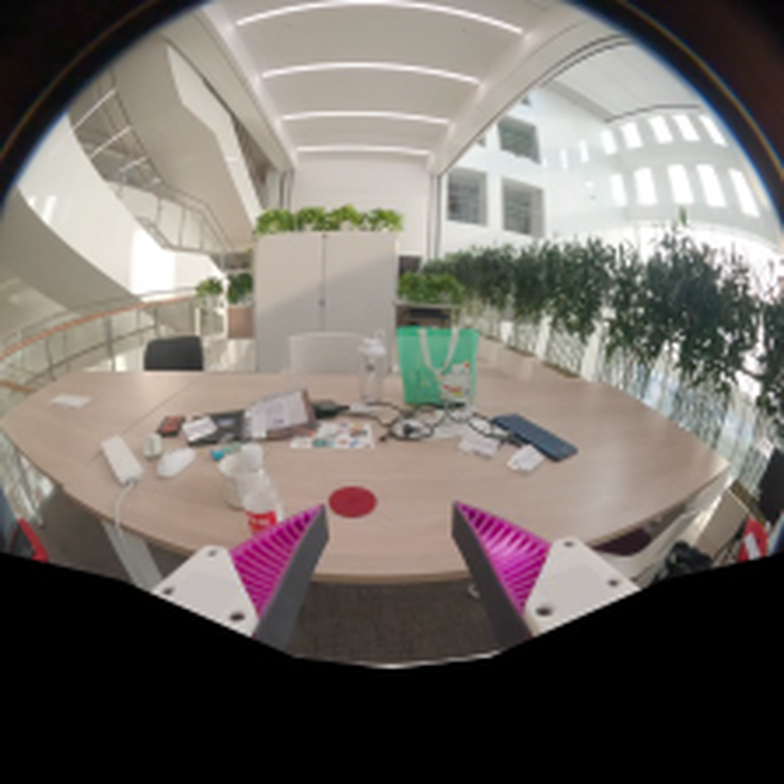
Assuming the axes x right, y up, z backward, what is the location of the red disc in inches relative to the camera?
-3.2, -8.0, -20.6
